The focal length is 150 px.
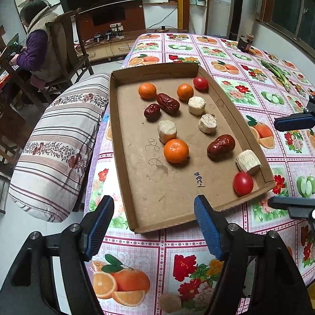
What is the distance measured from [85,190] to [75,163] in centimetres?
11.0

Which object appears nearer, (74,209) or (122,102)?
(122,102)

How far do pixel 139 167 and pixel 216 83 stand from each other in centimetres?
22.7

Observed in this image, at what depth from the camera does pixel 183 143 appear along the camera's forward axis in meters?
0.20

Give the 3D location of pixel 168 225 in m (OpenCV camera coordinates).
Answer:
(0.012, 0.073, 0.148)

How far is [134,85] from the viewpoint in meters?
0.30

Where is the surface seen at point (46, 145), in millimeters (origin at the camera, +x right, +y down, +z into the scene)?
(-413, -48, 446)

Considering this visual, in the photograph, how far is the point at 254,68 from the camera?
0.37 meters

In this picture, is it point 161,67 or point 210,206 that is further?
point 161,67

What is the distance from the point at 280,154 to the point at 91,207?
35.0 cm

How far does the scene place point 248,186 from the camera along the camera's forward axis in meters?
0.17

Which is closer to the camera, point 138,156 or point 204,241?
point 204,241

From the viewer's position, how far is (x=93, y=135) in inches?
21.19

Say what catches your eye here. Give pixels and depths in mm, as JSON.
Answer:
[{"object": "cardboard tray", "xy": [122, 135], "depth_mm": 236}, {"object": "worktop", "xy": [209, 266], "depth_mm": 152}]

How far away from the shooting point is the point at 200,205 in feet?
0.34

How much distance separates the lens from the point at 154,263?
0.507ft

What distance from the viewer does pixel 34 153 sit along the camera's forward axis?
0.43 meters

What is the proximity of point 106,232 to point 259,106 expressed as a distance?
1.296 feet
